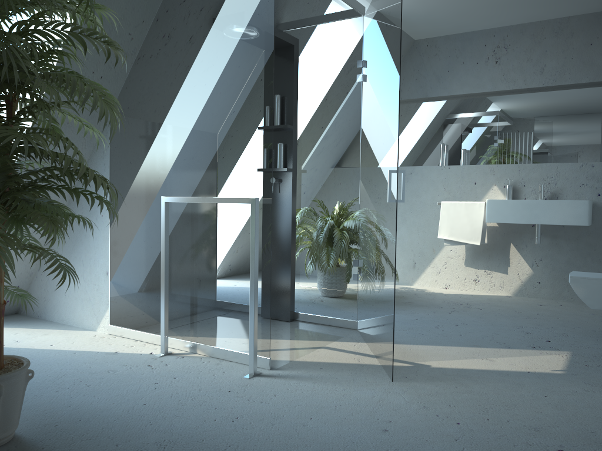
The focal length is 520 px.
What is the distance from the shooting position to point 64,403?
2.15 metres

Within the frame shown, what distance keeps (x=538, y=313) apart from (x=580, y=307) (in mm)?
545

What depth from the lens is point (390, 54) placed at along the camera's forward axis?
8.53 ft

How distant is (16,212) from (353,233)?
2197mm

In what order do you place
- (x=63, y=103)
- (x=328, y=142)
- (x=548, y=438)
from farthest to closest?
(x=328, y=142), (x=548, y=438), (x=63, y=103)

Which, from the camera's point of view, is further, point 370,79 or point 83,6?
point 370,79

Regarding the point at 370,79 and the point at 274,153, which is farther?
the point at 274,153

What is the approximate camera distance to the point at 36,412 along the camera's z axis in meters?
2.05

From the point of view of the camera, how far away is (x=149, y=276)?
3.05 m

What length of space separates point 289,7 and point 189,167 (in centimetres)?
157

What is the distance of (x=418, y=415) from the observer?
208cm

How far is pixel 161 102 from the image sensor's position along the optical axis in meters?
2.95

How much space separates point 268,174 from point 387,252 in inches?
27.9

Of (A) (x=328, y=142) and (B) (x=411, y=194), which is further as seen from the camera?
(B) (x=411, y=194)

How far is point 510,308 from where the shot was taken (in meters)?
4.26

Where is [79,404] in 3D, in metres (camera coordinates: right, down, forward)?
(-0.91, 0.73, 2.14)

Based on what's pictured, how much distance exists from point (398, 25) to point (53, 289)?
2.77 m

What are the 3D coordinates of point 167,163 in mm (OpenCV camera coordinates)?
(-752, -350, 2942)

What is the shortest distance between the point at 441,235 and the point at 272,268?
78.7 inches

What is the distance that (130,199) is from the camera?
10.2ft

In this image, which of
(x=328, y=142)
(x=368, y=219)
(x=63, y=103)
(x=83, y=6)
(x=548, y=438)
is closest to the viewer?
(x=63, y=103)

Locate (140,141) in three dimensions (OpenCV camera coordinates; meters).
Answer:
(-0.94, -0.49, 3.05)

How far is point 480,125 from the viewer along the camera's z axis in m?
5.08
